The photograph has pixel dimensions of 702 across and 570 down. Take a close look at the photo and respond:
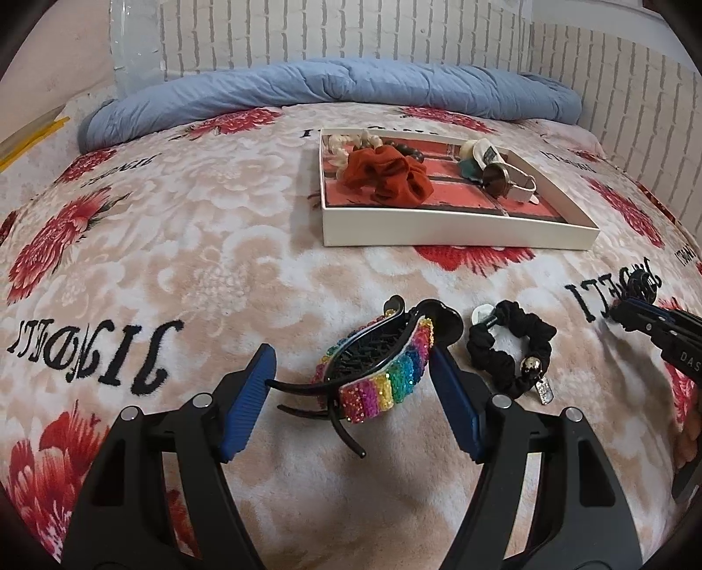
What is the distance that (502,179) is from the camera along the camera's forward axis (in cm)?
27.2

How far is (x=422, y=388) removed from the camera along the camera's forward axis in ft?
0.443

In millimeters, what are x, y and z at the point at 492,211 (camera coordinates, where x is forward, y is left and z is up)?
(271, -160, 77)

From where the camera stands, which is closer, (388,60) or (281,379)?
(281,379)

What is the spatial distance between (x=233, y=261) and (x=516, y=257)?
24.7 cm

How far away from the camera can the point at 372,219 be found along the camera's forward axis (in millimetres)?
194

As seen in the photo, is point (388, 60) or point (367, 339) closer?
point (367, 339)

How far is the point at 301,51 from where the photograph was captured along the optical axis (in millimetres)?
840

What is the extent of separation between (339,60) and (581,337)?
3.199 ft

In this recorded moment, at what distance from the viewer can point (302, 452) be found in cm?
10.6

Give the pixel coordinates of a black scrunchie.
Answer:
(509,351)

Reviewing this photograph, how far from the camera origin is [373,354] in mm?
109

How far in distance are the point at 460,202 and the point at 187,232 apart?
0.284m

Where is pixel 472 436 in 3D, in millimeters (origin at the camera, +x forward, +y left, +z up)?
(62, -34, -45)

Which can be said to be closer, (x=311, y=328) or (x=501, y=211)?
(x=311, y=328)

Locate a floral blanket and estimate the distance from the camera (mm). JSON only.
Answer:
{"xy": [176, 263], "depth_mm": 190}

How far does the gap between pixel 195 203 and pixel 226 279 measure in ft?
0.450

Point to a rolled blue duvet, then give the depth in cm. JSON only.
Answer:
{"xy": [334, 88], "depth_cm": 65.5}

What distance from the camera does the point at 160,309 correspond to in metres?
0.159

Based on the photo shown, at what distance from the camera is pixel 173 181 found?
1.004 ft
